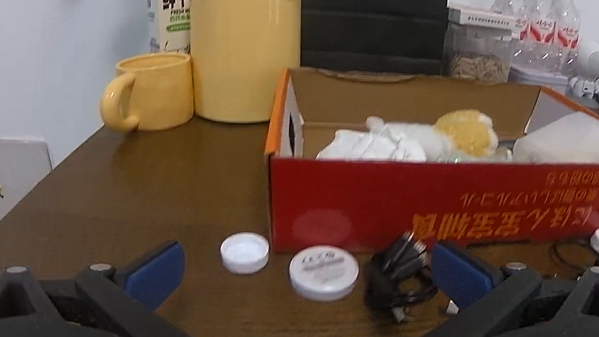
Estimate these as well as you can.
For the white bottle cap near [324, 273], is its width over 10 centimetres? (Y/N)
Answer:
N
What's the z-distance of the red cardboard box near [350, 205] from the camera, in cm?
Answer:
22.7 centimetres
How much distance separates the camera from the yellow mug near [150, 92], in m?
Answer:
0.415 metres
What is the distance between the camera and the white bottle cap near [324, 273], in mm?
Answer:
217 millimetres
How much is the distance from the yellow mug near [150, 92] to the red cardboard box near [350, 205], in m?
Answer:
0.294 metres
